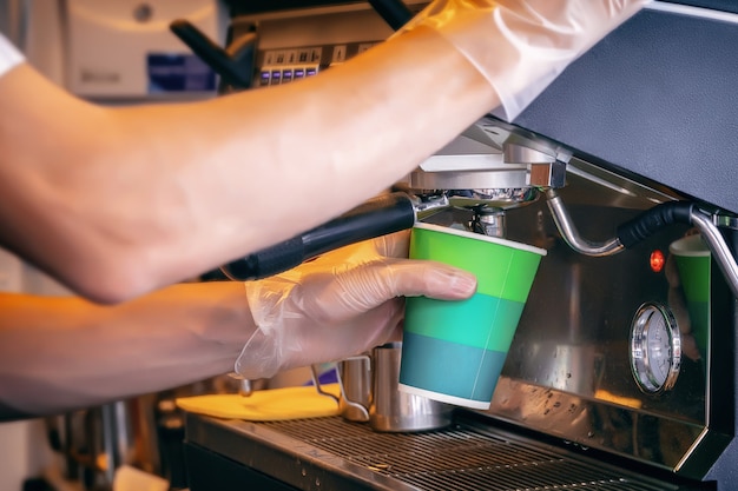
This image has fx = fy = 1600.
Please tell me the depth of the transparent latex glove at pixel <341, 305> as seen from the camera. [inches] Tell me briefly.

Maybe 42.7 inches.

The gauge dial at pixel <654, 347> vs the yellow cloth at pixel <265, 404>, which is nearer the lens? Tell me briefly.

the gauge dial

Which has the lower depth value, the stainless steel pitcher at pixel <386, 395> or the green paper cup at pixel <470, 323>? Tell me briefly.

Looks like the green paper cup.

